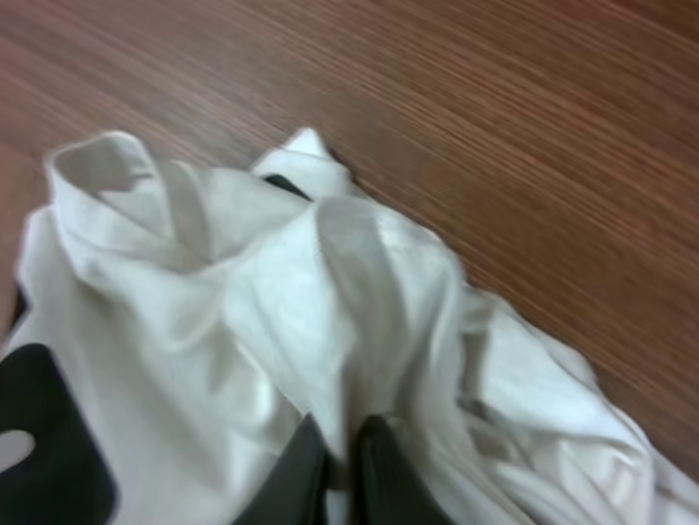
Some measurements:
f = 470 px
Quick one: depth of the point at (485, 228)?
1. 0.080 meters
2. 0.054 meters
3. 0.175 meters
4. 0.119 meters
3.
how far is it the point at (166, 295) to the point at (242, 254)
1. 0.008 meters
2. 0.015 meters
3. 0.028 meters
4. 0.054 meters
3.
Depth-wise, the point at (166, 295) or the point at (565, 24): which comes first?
1. the point at (166, 295)
2. the point at (565, 24)
1.
i need the depth for the point at (98, 83)
1. 0.147 meters
2. 0.313 meters
3. 0.101 meters
4. 0.215 meters
4.
Using depth, how far is the point at (565, 24) from the point at (172, 271)?
1. 0.092 meters
2. 0.175 meters
2.
